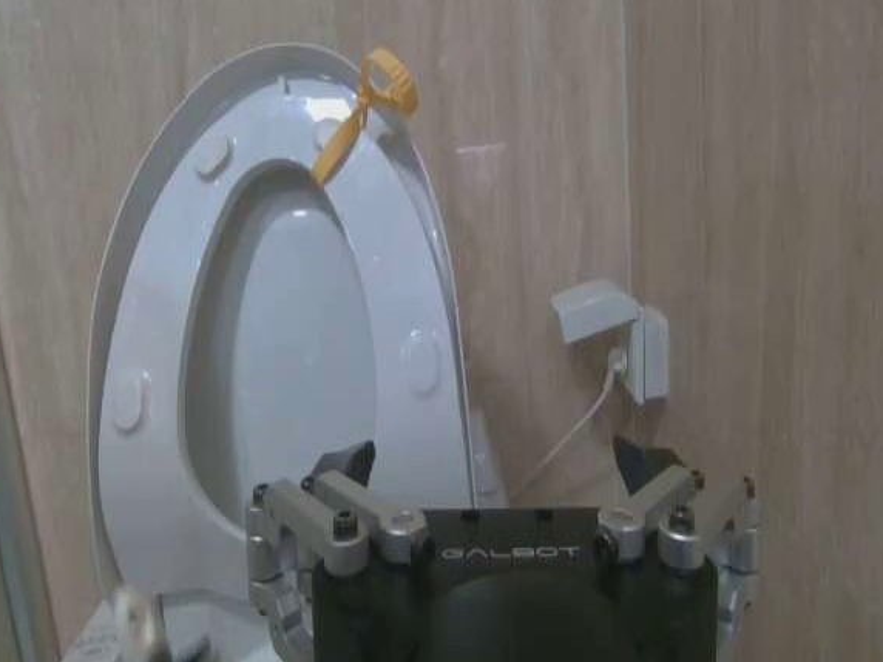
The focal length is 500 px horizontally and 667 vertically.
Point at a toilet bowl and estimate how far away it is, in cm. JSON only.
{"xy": [275, 318], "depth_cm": 55.9}
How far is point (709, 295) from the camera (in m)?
0.562
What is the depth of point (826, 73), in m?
0.373
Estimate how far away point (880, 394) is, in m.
0.337
